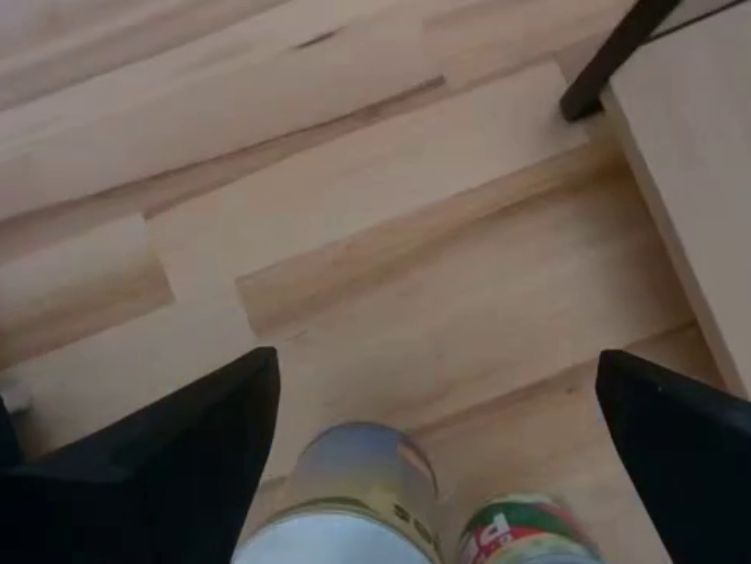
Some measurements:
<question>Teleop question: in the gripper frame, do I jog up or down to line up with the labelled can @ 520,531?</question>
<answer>down</answer>
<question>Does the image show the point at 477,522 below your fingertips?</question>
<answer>yes</answer>
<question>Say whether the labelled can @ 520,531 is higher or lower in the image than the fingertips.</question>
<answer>lower</answer>
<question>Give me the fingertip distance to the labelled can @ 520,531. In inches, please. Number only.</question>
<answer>4.8</answer>
